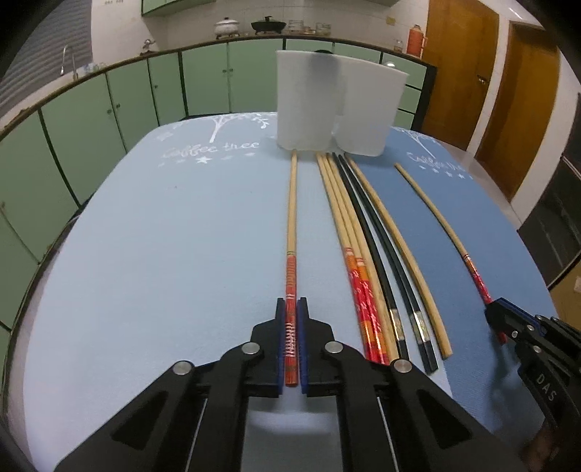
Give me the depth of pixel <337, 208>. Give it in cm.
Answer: 17.9
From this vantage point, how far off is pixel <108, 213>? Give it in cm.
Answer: 17.1
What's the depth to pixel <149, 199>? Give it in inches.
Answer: 7.3
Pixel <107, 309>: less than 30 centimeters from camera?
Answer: Yes.
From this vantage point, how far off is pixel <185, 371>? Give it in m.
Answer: 0.060
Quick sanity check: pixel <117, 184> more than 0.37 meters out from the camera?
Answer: No.
